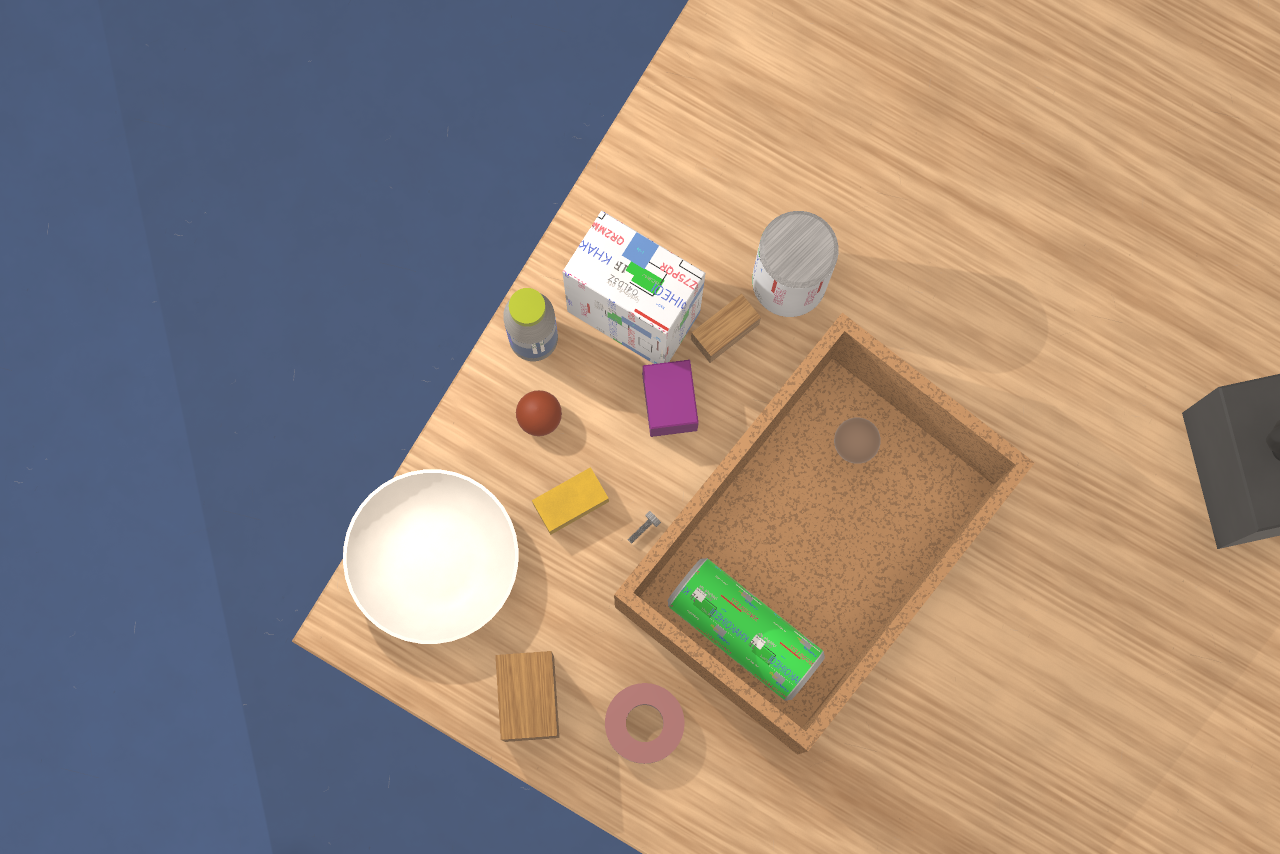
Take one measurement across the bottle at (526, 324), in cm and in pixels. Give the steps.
True span: about 4.2 cm
Endpoints: (506, 329), (555, 319)
Span in pixels = sqrt((555 - 506)^2 + (329 - 319)^2) = 50 px
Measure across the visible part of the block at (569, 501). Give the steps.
True span: about 5.8 cm
Endpoints: (541, 517), (600, 484)
Span in pixels = sqrt((600 - 541)^2 + (517 - 484)^2) = 68 px
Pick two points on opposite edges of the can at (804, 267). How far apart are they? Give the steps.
True span: about 6.3 cm
Endpoints: (758, 251), (830, 276)
Span in pixels = sqrt((830 - 758)^2 + (276 - 251)^2) = 76 px
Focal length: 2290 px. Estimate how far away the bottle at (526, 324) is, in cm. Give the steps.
Depth = focal length * true span / span in pixels = 2290 * 4.2 / 50 = 192.4 cm
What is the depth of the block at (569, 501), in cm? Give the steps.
Depth = focal length * true span / span in pixels = 2290 * 5.8 / 68 = 195.3 cm
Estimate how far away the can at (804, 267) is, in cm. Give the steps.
Depth = focal length * true span / span in pixels = 2290 * 6.3 / 76 = 189.8 cm
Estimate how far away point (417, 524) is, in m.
1.976
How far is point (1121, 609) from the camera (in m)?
1.971
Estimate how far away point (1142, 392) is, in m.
2.002
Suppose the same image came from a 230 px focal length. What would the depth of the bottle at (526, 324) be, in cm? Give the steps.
Depth = focal length * true span / span in pixels = 230 * 4.2 / 50 = 19.3 cm
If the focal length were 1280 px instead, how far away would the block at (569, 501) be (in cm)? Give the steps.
Depth = focal length * true span / span in pixels = 1280 * 5.8 / 68 = 109.2 cm
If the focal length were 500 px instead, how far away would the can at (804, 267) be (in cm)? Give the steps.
Depth = focal length * true span / span in pixels = 500 * 6.3 / 76 = 41.4 cm
